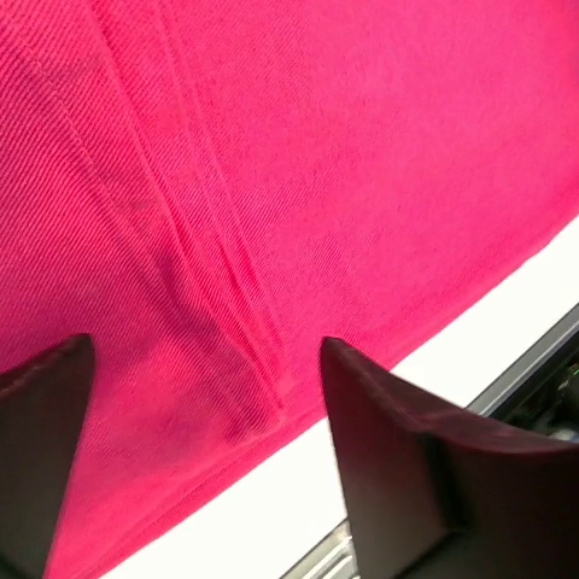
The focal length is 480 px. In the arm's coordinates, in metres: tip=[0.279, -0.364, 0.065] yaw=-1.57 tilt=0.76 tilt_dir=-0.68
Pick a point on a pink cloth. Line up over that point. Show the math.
Pink cloth: pixel (267, 145)
Spot straight below the gripper: (165, 316)
Error right in the image ≈ 0.042 m
Error up in the image ≈ 0.060 m
Image right, in the arm's axes = (cos(yaw), sin(yaw)) = (cos(-1.57), sin(-1.57)) = (0.001, -1.000)
Image up, in the arm's axes = (-sin(yaw), cos(yaw)) = (1.000, 0.001)
Move = error right × image right + error up × image up = 0.042 × (0.001, -1.000) + 0.060 × (1.000, 0.001) = (0.060, -0.042) m
Target = tip + move = (0.279, -0.364) + (0.060, -0.042) = (0.339, -0.406) m
Distance to move = √(0.060² + (-0.042)²) = 0.073 m
Already lined up (within 0.02 m)? 0.073 ≥ 0.02, so no
